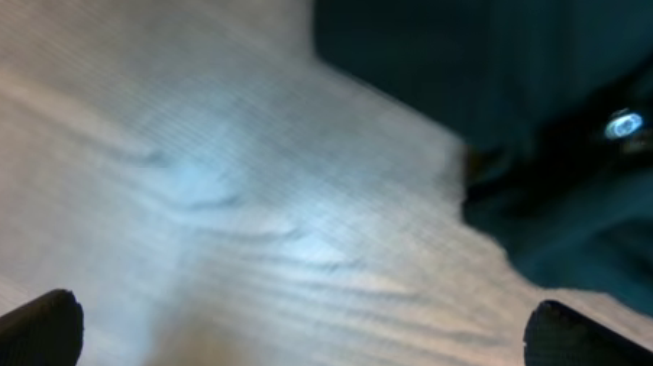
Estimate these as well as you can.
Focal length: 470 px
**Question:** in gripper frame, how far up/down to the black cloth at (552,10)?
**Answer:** Up 1.8 inches

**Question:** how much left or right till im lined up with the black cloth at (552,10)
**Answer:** Right 3.2 inches

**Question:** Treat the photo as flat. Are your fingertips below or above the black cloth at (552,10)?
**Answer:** Below

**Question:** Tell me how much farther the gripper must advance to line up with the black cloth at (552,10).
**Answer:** 3.5 inches

